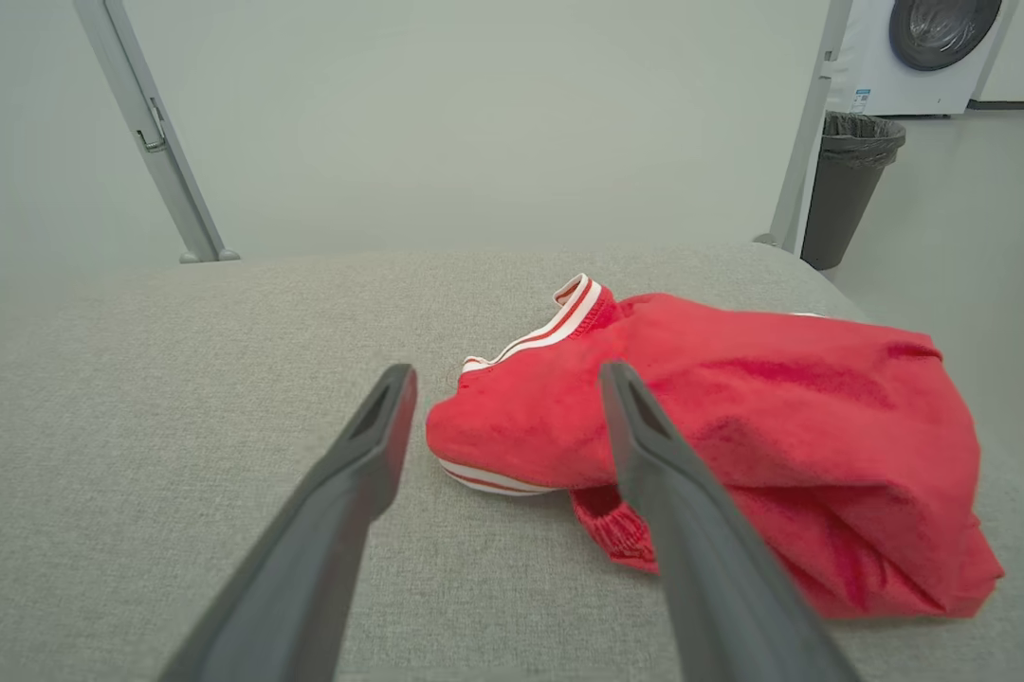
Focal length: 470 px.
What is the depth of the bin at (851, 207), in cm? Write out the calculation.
Actual size ≈ 27.9 cm
Edges: (842, 259), (867, 117)
Size in pixels = √((867 - 842)² + (259 - 117)²) = 144 px
Distance = focal length · actual size / size in pixels = 470 · 27.9 / 144 = 91.1 cm
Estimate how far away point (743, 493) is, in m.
0.175
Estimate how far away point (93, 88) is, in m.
0.675
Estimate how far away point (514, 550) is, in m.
0.213
